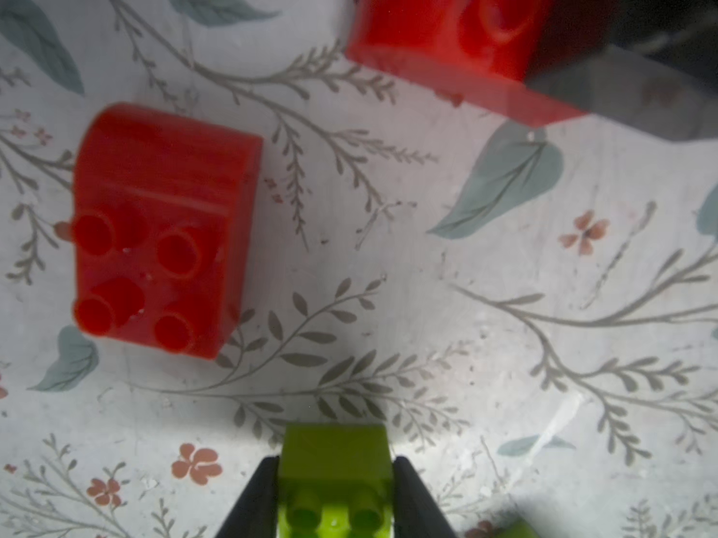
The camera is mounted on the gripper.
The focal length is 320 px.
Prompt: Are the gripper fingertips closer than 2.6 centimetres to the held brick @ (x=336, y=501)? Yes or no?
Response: Yes

